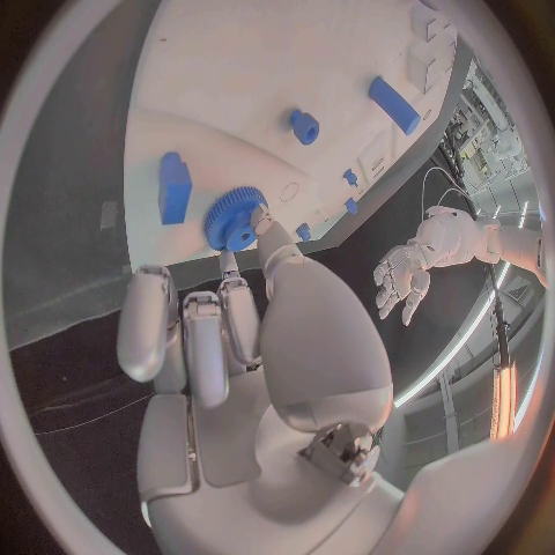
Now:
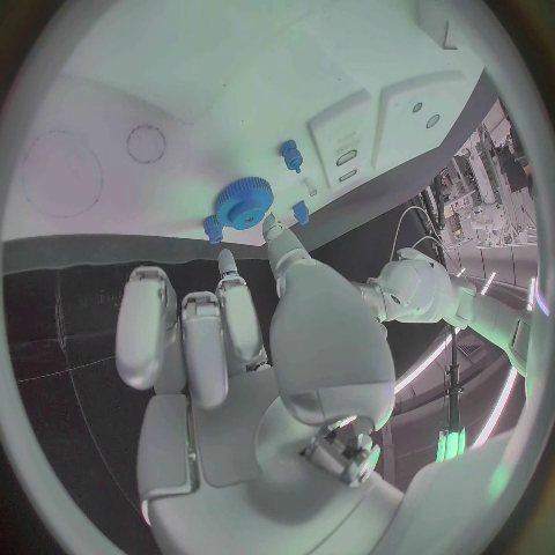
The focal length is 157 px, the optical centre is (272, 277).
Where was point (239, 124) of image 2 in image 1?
[328, 171]
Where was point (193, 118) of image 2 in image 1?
[312, 174]
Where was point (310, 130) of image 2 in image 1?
[358, 160]
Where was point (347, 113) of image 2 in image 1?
[376, 144]
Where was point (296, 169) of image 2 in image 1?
[355, 185]
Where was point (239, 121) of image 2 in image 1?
[329, 170]
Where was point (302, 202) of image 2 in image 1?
[351, 198]
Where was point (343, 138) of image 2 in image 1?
[375, 155]
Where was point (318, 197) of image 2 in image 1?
[363, 192]
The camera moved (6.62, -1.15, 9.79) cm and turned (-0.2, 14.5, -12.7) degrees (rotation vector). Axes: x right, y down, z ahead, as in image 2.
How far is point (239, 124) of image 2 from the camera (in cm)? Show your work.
Match in image 1: (328, 171)
Lens distortion: too large to triangulate
Depth ≈ 8.1 cm
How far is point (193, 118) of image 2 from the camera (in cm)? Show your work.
Match in image 1: (312, 174)
Lens distortion: too large to triangulate
Depth ≈ 6.4 cm
